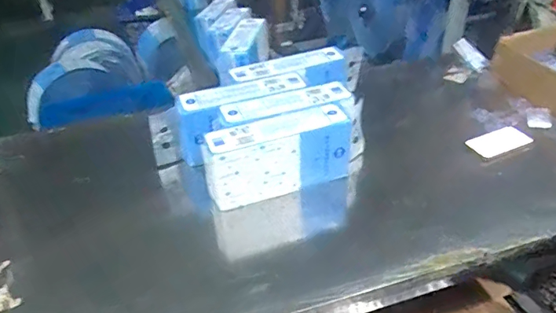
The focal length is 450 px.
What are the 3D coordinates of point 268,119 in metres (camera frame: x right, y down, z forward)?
(-0.021, -0.081, 0.964)

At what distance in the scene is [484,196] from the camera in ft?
4.05

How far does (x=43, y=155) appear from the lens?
125.2cm

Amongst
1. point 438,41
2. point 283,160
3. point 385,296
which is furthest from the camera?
point 438,41

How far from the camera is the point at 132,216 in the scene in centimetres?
159.8

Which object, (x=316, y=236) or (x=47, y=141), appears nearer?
(x=316, y=236)

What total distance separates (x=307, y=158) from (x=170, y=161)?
13.99 inches

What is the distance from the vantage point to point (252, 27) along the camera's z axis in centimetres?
135.5

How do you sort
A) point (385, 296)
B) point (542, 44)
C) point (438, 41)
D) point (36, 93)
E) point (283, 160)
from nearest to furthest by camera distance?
point (385, 296)
point (283, 160)
point (542, 44)
point (438, 41)
point (36, 93)

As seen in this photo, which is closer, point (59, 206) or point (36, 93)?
point (59, 206)

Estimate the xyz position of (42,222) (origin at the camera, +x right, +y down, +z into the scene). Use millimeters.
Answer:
(-760, 215, 1439)

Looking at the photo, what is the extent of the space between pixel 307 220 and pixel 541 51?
99.4 cm

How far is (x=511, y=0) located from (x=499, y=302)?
3.693 ft

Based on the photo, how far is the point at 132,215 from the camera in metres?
1.60

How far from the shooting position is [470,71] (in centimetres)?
143.8

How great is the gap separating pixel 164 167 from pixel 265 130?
32.2 centimetres

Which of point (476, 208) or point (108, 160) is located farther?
point (108, 160)

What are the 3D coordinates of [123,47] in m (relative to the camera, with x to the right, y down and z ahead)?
(-0.888, -0.626, 2.561)

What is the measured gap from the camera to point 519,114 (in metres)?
1.18

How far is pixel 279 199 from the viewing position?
0.99 meters

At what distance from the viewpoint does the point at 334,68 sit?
1164 millimetres

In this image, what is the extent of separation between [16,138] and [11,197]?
21.6cm

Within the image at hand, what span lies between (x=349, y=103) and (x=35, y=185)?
0.94 meters
